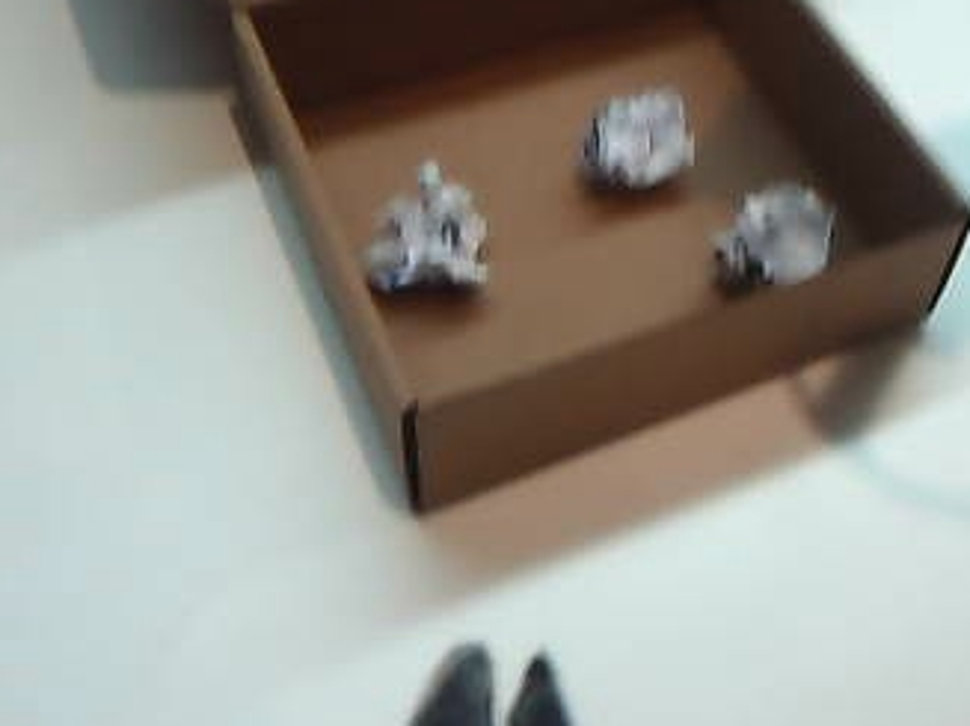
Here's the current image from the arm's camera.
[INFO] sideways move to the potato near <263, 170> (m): no potato in view
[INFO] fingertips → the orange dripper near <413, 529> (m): not in frame
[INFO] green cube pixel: no green cube in view
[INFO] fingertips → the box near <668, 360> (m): 0.341
